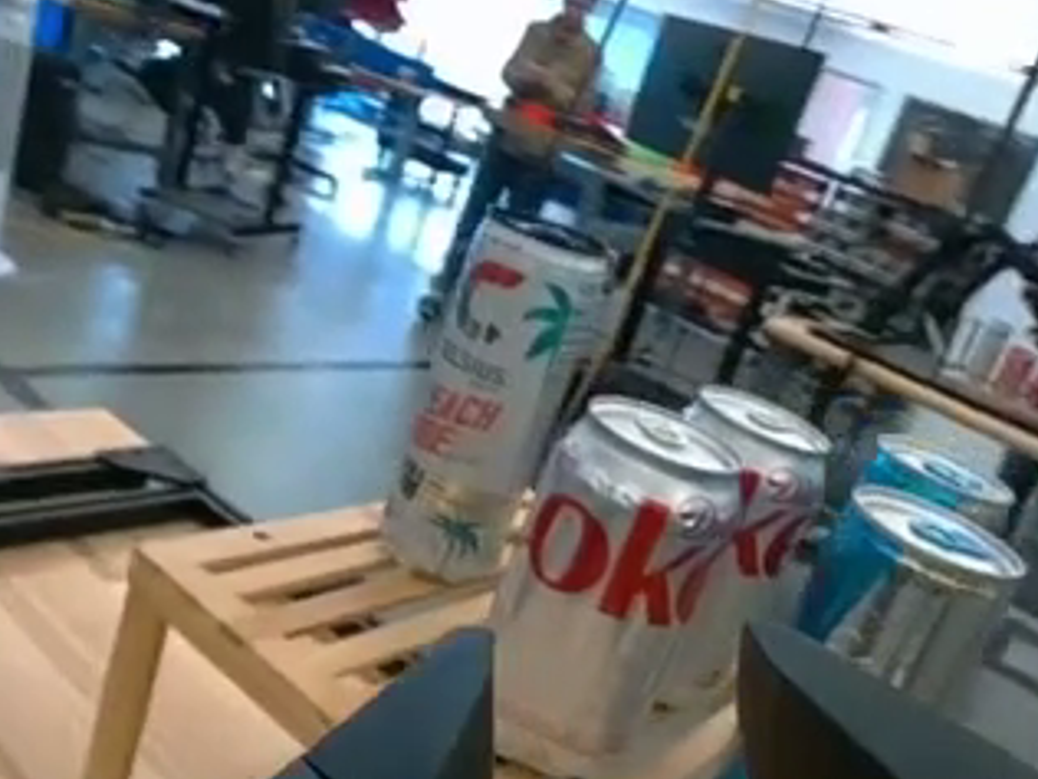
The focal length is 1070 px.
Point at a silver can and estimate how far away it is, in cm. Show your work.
Position in the image: (504, 369)
Edge pixels: (426, 575), (548, 227)
Size in the image = sqrt((548 - 426)**2 + (575 - 227)**2) = 369 px
Physical size ~ 15.6 cm
Depth = focal length * physical size / size in the image = 1070 * 15.6 / 369 = 45.2 cm
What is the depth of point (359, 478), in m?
3.131
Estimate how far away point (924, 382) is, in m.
2.547
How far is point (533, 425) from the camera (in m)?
0.449
